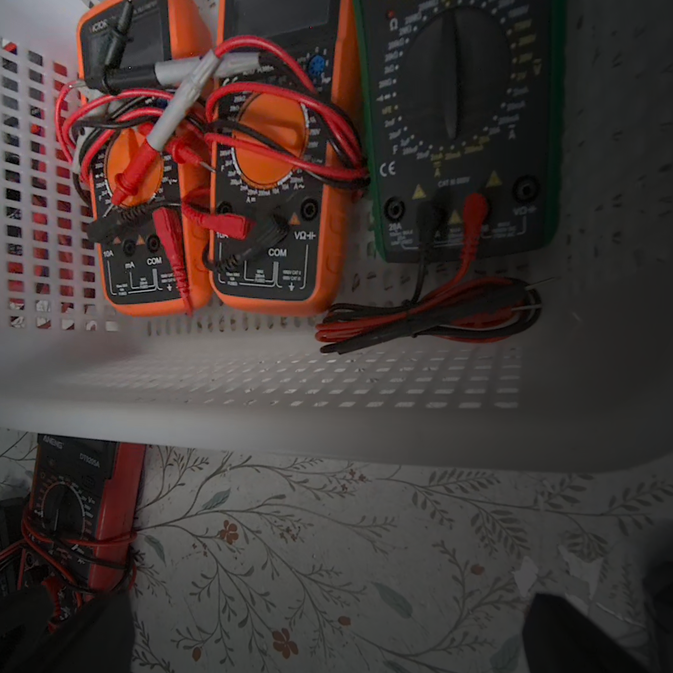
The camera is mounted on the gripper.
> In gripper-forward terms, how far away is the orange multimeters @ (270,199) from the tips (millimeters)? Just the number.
176
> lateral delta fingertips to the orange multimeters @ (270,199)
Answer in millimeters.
left: 34
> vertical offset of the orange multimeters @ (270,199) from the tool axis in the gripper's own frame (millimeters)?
up: 64
